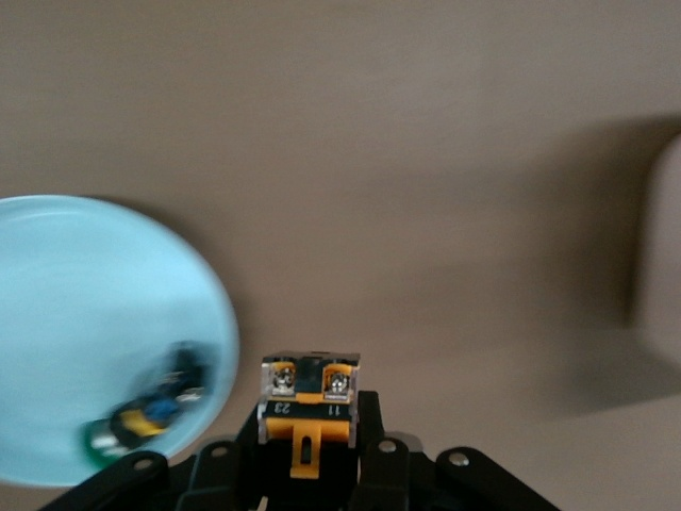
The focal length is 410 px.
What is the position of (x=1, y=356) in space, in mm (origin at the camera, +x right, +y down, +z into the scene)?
(-211, 59, 252)

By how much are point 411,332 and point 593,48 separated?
0.785ft

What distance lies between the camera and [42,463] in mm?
266

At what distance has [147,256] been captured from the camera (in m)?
0.256

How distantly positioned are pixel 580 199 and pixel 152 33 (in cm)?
31.2

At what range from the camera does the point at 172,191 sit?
0.252 metres

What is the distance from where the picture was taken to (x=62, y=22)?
0.218m

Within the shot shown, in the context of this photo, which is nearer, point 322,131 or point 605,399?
point 322,131

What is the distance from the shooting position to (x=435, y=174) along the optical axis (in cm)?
28.5

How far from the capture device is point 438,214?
293 millimetres

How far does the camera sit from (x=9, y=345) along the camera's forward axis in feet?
0.825

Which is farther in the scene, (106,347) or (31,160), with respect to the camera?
(106,347)

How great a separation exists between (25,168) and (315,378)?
0.223 meters

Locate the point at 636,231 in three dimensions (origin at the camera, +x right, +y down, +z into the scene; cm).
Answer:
(23.8, -2.3, 33.2)

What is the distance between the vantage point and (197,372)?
27.2 centimetres

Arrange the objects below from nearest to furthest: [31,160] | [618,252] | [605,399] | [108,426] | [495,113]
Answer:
[31,160] < [108,426] < [495,113] < [618,252] < [605,399]

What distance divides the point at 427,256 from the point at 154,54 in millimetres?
213
